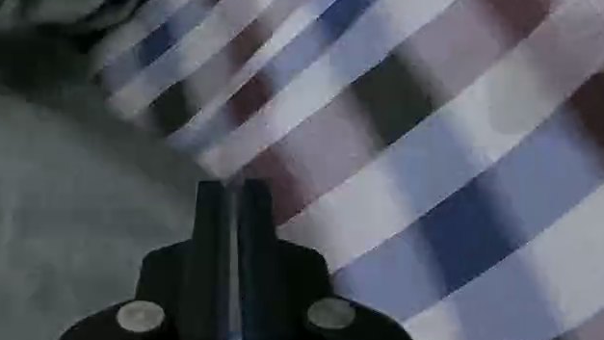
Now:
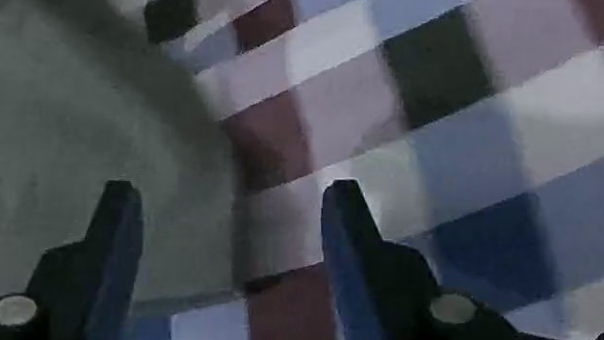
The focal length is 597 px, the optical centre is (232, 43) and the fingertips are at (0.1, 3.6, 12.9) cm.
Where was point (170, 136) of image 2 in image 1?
[188, 206]
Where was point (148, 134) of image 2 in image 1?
[168, 210]
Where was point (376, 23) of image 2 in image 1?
[337, 74]
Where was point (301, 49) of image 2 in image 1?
[282, 110]
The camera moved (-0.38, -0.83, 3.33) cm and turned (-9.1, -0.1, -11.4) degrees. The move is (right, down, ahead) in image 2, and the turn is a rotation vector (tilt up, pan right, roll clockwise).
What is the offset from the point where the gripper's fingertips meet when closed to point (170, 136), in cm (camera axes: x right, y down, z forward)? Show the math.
In image 1: (188, 206)
Lens distortion: too large to triangulate
Estimated depth ≈ 17.4 cm
Right of the camera = (x − centre x) × depth / focal length = (170 − 232) × 17.4 / 597 = -1.8 cm
Down from the camera = (y − centre y) × depth / focal length = (136 − 43) × 17.4 / 597 = 2.7 cm
From the fingertips = (right, down, depth) − fingertips = (-1.8, 2.7, 17.4) − (0.1, 3.6, 12.9) = (-1.9, -0.9, 4.5) cm
Between the fingers? no
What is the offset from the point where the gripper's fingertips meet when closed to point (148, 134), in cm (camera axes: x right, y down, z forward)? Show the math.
In image 1: (168, 210)
Lens distortion: too large to triangulate
Estimated depth ≈ 18.1 cm
Right of the camera = (x − centre x) × depth / focal length = (148 − 232) × 18.1 / 597 = -2.5 cm
Down from the camera = (y − centre y) × depth / focal length = (134 − 43) × 18.1 / 597 = 2.8 cm
From the fingertips = (right, down, depth) − fingertips = (-2.5, 2.8, 18.1) − (0.1, 3.6, 12.9) = (-2.6, -0.8, 5.2) cm
Between the fingers? no
